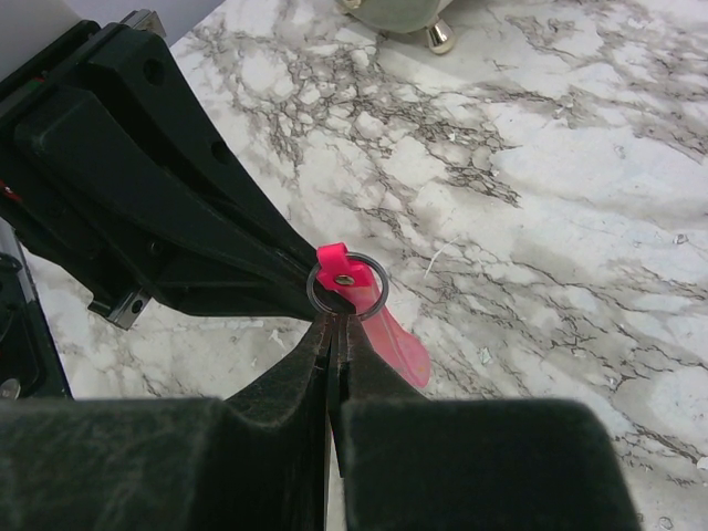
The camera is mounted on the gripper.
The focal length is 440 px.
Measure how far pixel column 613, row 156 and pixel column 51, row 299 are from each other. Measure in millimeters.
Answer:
Approximately 539 millimeters.
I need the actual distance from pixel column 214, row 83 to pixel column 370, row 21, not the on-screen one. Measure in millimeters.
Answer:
Approximately 212 millimeters.
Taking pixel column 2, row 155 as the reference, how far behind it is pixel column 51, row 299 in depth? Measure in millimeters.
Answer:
Approximately 340 millimeters.
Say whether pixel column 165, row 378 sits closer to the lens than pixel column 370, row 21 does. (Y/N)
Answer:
Y.
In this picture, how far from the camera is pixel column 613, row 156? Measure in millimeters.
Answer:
Approximately 316 millimeters.
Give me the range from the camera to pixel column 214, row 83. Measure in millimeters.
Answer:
Approximately 535 millimeters.
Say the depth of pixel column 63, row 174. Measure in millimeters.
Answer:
Approximately 119 millimeters.
